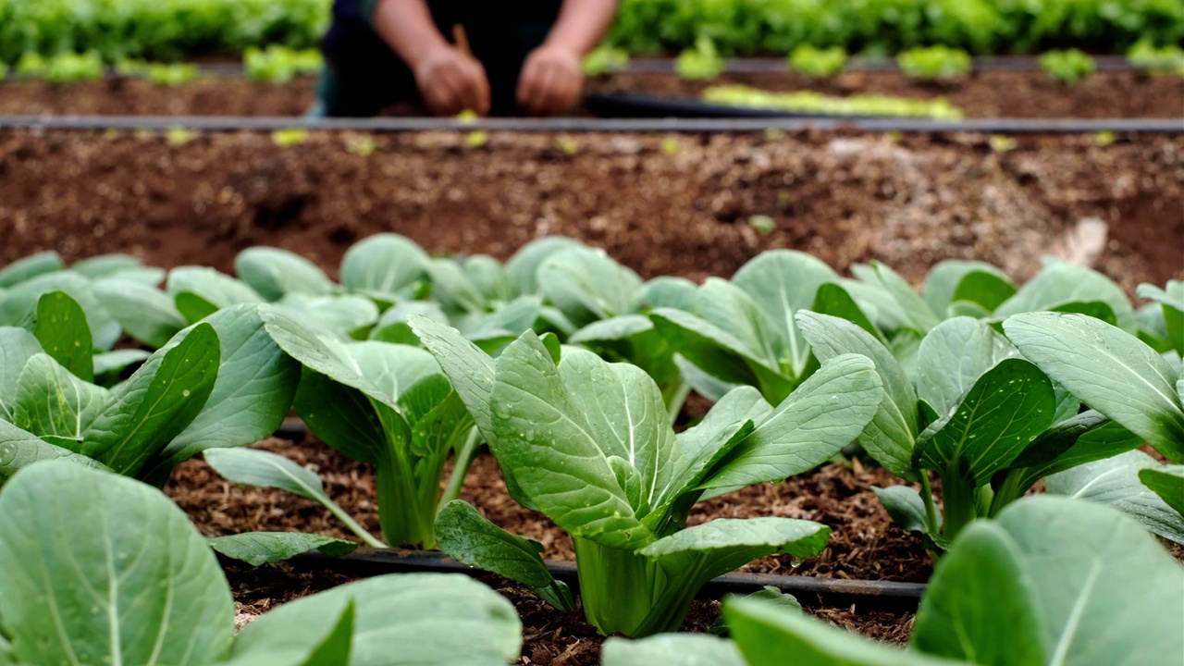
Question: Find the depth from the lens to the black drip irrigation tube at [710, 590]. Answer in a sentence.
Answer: I'd say 30 inches.

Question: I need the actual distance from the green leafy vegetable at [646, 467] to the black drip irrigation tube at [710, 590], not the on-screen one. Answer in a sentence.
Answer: They're about 3 inches apart.

